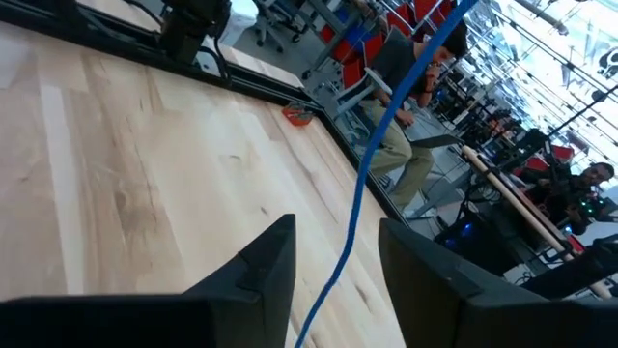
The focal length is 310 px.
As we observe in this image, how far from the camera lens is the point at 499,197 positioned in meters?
2.455

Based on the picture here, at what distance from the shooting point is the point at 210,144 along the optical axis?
0.430 metres

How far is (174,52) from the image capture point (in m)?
0.474

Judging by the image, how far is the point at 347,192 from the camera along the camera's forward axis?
591 millimetres

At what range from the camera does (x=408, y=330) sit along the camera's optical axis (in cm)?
8.1

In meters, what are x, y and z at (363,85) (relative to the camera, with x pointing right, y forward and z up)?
(0.361, 2.128, 0.614)

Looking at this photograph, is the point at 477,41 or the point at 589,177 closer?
the point at 589,177

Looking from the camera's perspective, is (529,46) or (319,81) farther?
(529,46)

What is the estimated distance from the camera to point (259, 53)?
10.355 feet

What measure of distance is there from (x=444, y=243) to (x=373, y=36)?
2.098m

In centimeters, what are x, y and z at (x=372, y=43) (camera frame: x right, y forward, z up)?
(60.3, 304.4, 129.6)

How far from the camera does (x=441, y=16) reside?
2.774 metres

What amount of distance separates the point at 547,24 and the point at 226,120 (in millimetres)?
5218

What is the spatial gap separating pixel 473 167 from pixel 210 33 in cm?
228.4

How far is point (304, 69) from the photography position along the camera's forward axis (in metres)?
3.724

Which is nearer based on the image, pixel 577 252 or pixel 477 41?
pixel 577 252

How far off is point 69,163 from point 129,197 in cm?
5.8

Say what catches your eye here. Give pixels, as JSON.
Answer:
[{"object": "loose strand", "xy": [363, 170]}]
